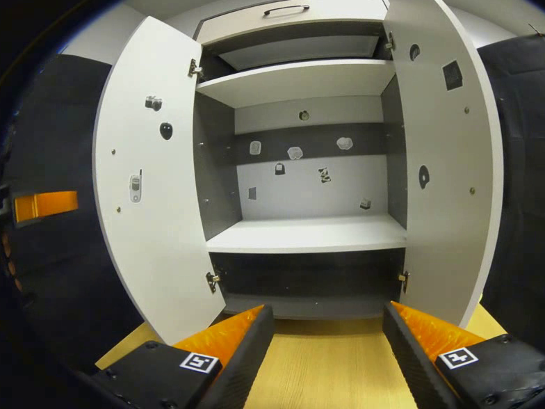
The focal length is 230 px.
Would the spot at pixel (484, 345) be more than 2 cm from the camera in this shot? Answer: yep
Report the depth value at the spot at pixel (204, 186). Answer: roughly 55.9 cm
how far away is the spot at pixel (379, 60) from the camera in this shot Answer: roughly 36.3 cm
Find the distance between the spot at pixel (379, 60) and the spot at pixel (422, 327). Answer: roughly 55.4 cm
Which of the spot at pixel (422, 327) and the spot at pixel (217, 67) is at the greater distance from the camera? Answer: the spot at pixel (217, 67)
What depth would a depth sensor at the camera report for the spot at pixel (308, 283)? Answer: roughly 64.8 cm
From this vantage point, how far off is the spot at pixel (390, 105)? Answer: roughly 48.8 cm
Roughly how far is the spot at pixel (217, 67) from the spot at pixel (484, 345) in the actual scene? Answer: roughly 80.1 cm
